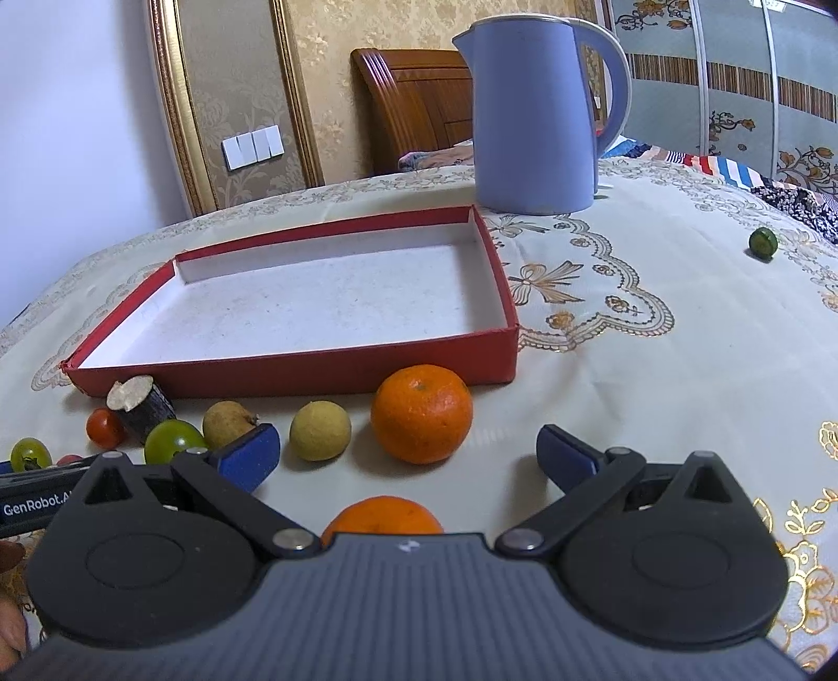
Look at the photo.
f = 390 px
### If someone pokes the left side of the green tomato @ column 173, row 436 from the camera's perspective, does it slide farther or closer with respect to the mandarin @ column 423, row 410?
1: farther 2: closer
2

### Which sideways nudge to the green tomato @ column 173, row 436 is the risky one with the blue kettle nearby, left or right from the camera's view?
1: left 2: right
2

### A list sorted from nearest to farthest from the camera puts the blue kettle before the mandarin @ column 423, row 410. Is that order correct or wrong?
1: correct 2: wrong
2

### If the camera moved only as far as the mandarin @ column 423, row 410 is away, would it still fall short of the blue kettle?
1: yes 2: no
1

